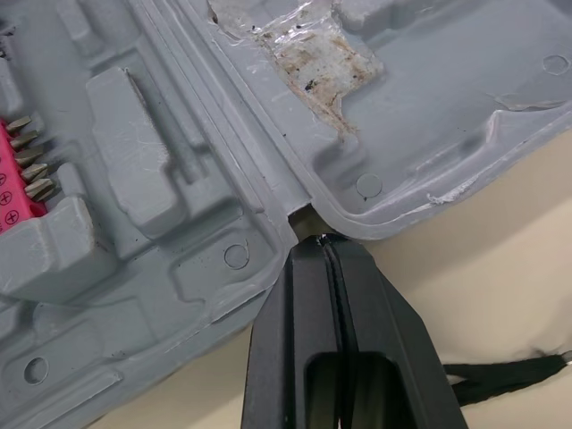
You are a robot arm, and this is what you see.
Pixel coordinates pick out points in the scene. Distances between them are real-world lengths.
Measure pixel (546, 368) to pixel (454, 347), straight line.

2.5 centimeters

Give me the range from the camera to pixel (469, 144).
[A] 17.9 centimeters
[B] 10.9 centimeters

[B]

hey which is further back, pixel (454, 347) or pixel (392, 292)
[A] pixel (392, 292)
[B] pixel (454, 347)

[B]

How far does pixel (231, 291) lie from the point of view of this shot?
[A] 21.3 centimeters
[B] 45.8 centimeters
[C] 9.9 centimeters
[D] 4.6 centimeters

[C]

